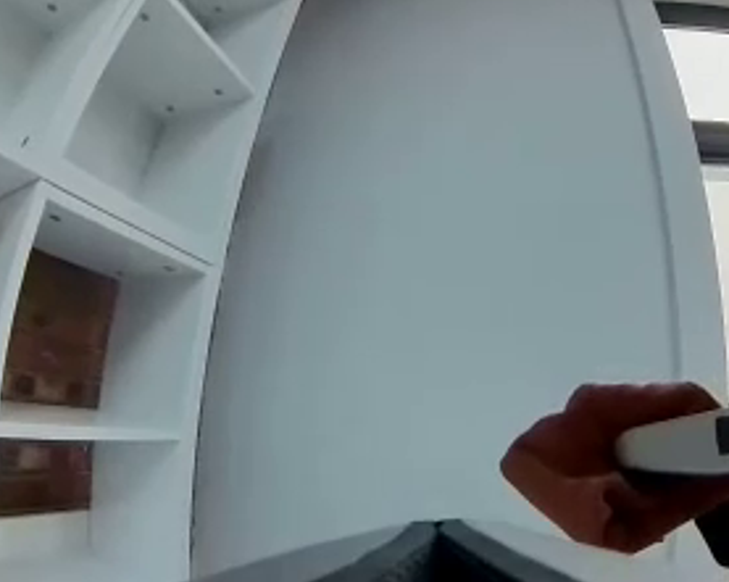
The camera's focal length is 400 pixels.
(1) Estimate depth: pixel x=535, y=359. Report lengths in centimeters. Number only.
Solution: 70.3
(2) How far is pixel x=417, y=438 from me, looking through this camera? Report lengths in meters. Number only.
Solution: 0.746
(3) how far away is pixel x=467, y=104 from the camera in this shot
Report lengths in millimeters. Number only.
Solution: 949
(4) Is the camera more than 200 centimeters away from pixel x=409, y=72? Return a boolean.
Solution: false
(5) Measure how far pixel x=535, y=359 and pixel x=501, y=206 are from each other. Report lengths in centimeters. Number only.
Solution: 34.2
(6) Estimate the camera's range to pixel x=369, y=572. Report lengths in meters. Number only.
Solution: 0.074
